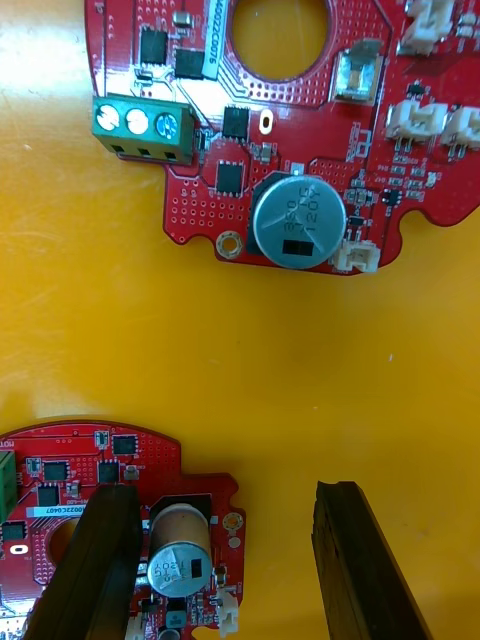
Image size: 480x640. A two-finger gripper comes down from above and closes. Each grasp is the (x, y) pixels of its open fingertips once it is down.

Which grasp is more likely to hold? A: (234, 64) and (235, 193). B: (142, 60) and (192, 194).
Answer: B

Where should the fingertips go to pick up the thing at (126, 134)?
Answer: [[150, 216], [152, 42]]

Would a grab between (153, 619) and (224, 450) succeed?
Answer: Yes

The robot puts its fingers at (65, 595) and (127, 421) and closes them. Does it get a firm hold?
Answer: No

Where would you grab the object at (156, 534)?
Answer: [[109, 528], [256, 555]]

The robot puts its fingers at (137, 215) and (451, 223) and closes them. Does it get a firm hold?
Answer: Yes

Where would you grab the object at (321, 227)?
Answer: [[255, 304], [332, 123]]

